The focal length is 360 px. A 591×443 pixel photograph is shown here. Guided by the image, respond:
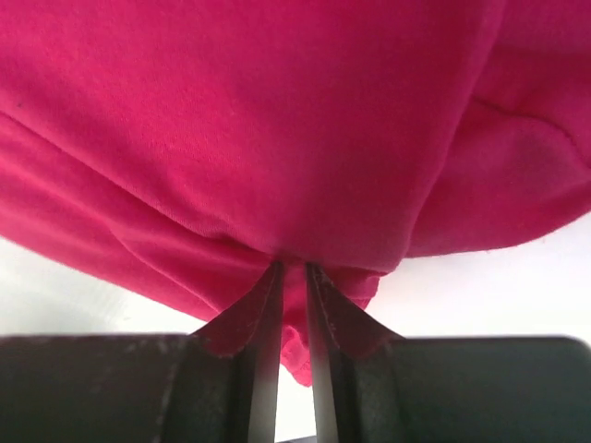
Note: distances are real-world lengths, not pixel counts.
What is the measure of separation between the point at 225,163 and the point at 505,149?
0.303ft

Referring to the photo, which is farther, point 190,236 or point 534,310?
point 534,310

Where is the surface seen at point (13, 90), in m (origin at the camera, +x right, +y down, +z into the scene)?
(-0.097, -0.043, 0.121)

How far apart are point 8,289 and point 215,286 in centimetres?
24.0

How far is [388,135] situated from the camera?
0.118 meters

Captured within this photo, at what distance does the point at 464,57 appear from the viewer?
0.341ft

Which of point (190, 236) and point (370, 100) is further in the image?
point (190, 236)

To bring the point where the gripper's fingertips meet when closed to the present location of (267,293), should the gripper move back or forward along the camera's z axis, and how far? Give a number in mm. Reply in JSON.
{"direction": "back", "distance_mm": 46}

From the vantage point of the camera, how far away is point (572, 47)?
0.323 ft

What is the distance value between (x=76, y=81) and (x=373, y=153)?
104mm

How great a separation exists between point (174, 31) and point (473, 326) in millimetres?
206

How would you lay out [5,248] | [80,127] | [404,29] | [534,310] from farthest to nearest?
1. [5,248]
2. [534,310]
3. [80,127]
4. [404,29]

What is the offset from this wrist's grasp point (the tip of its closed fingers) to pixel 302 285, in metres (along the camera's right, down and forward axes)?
(0.004, 0.011, 0.000)

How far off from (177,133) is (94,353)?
10.2 cm

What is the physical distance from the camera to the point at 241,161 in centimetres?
12.4

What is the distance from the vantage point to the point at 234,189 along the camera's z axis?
0.130 meters

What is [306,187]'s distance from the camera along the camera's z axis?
0.127 m

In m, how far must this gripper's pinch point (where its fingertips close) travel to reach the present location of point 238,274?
0.027

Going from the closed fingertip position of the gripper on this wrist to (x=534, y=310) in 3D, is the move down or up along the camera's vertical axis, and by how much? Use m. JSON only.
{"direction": "down", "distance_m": 0.032}

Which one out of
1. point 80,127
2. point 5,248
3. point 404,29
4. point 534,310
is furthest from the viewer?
point 5,248

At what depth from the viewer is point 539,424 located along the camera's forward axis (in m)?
0.027

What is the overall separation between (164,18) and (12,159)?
9.1cm

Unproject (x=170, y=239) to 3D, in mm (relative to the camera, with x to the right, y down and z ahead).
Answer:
(-52, 9, 147)

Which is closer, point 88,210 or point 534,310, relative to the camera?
point 88,210

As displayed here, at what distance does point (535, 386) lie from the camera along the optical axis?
2.9 centimetres

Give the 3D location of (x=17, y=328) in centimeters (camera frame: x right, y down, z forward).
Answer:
(-26.5, 10.6, 33.2)

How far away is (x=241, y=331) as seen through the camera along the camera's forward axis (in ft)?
0.251
